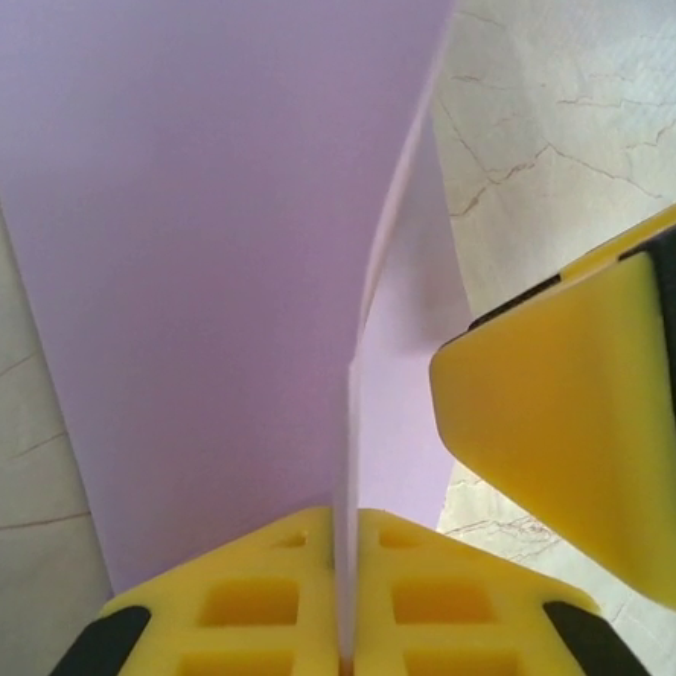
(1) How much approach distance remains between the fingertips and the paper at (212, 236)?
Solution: 2.9 cm
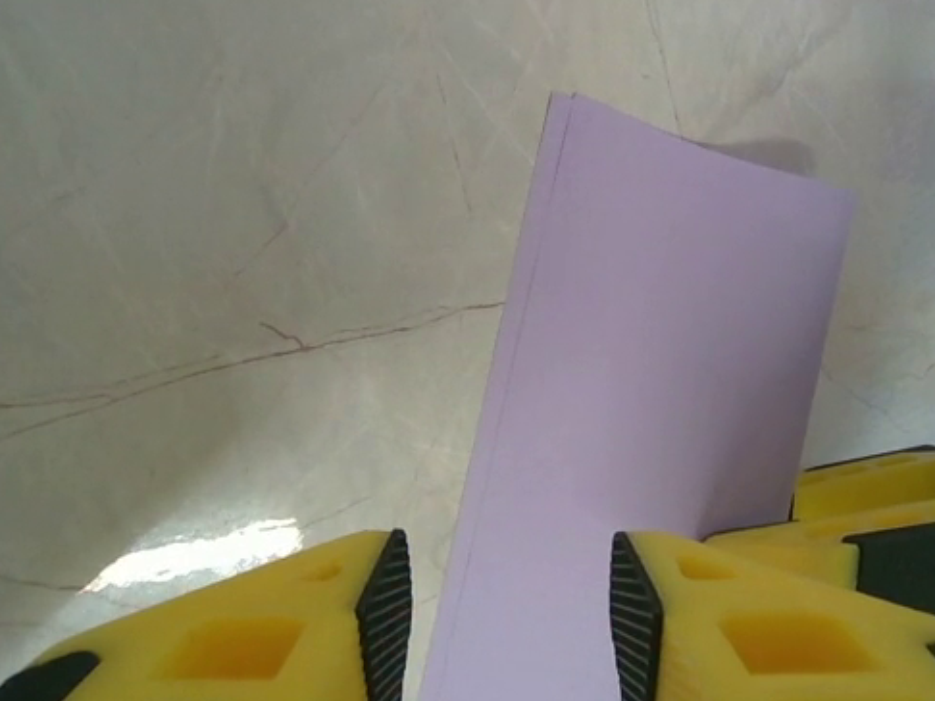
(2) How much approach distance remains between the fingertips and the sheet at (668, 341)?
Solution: 7.6 cm
